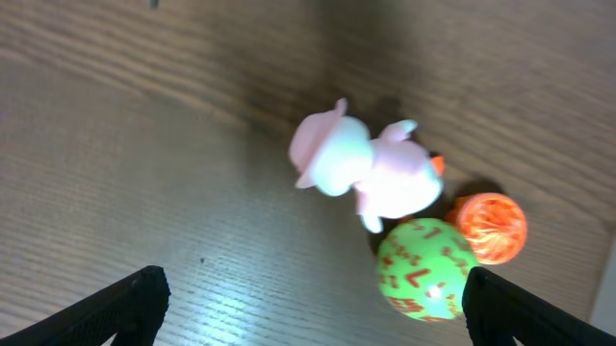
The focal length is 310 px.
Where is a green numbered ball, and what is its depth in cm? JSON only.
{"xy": [426, 256], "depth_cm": 18.5}
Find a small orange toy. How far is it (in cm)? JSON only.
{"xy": [486, 215], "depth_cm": 22.4}
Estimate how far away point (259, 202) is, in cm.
23.4
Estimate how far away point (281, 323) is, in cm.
23.4
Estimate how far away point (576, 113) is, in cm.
26.1
